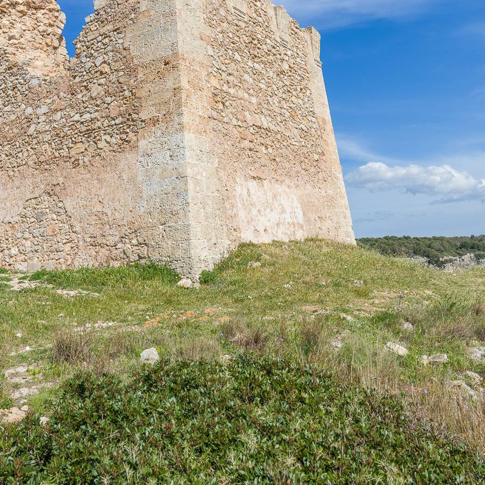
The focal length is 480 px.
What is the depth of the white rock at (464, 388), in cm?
373.0
